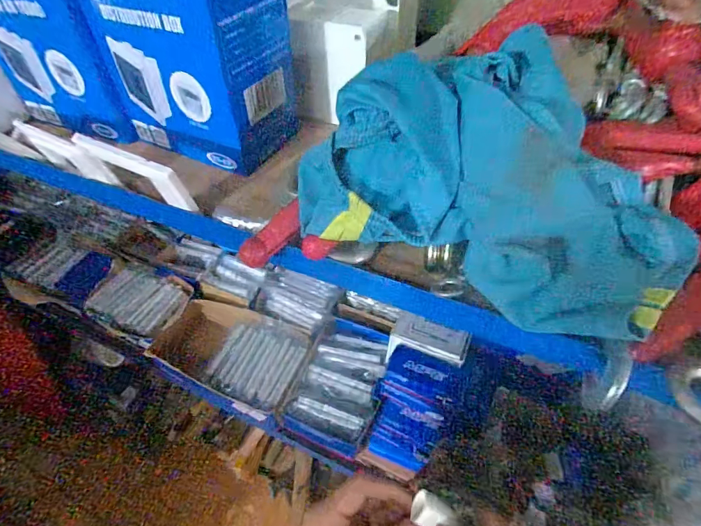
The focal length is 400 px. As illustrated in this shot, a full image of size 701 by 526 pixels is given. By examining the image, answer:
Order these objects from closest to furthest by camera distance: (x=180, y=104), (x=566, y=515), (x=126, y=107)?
1. (x=180, y=104)
2. (x=126, y=107)
3. (x=566, y=515)

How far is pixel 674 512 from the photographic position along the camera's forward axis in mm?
558

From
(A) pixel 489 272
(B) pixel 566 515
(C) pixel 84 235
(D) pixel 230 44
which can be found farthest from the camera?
(C) pixel 84 235

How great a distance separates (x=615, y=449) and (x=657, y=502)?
0.077 metres

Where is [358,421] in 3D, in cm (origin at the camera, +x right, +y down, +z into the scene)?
(1.0, 26.8, 68.5)

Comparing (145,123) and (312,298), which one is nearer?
(145,123)

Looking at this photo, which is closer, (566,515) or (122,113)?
(122,113)

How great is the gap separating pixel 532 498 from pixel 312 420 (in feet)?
1.106

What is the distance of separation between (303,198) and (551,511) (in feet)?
1.913

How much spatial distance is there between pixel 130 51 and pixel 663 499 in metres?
0.814

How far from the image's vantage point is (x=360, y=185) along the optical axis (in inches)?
10.68

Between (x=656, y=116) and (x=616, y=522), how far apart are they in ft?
1.806

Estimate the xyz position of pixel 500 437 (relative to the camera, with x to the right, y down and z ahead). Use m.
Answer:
(0.220, 0.259, 0.614)

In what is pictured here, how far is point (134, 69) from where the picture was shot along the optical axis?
353mm

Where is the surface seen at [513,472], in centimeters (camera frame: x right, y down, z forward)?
(23.3, 30.4, 60.2)

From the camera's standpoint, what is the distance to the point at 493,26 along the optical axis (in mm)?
317

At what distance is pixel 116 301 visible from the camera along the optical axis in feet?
2.785

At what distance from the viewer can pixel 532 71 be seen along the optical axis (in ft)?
0.909

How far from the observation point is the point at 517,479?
0.598 meters

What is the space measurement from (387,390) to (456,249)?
437mm

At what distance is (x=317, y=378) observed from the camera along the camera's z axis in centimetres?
72.6

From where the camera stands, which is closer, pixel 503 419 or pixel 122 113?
pixel 122 113

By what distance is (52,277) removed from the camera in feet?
2.932
